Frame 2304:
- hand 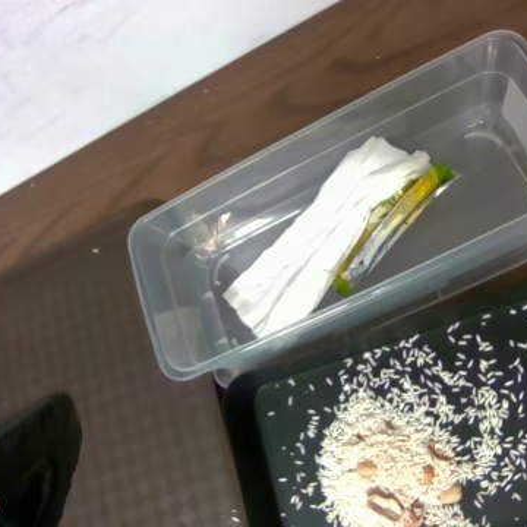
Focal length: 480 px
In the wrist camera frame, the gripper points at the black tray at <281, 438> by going down.
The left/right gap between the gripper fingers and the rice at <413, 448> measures 8.0 centimeters right.
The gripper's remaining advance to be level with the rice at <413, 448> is 19.8 centimeters.
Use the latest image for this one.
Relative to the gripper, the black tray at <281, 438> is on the left.
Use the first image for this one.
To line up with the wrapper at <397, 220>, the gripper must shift right.
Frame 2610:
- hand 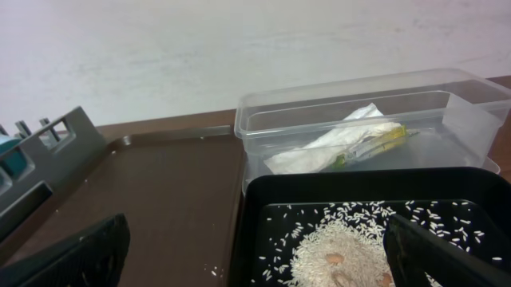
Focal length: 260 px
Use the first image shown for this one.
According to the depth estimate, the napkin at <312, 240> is 40.7 centimeters from the camera.
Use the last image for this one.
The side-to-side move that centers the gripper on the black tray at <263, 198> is 1.2 centimeters right.
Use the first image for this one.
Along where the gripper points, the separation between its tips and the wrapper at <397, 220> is 29.2 centimeters.
